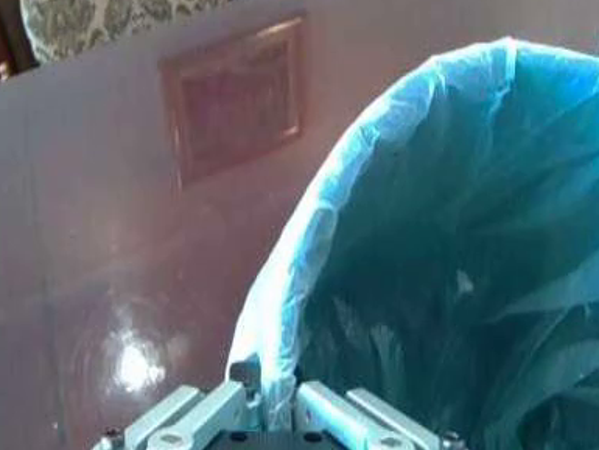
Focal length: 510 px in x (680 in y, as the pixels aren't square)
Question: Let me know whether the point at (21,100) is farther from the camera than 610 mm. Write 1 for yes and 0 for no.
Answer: 1

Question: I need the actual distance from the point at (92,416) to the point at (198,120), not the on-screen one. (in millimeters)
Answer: 377 mm

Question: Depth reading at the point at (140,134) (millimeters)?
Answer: 735 mm

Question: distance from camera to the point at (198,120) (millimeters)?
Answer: 753 mm

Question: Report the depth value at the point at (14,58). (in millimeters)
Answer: 1171 mm

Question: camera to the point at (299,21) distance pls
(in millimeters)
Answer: 910 mm

